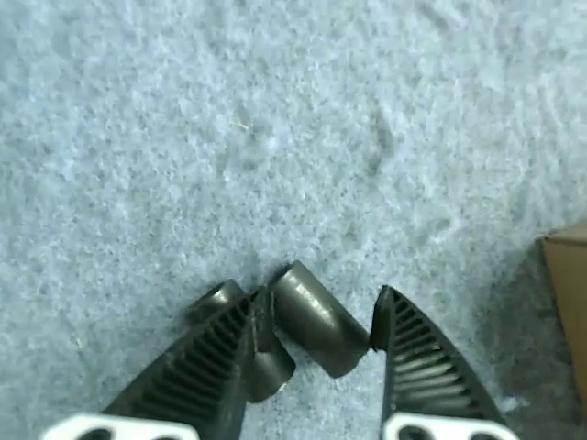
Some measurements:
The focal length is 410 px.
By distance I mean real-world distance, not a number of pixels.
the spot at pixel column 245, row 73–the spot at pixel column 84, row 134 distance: 53 millimetres.
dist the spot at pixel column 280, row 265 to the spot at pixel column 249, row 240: 13 millimetres.
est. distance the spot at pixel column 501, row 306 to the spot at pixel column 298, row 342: 72 millimetres.
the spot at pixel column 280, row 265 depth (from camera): 134 millimetres.
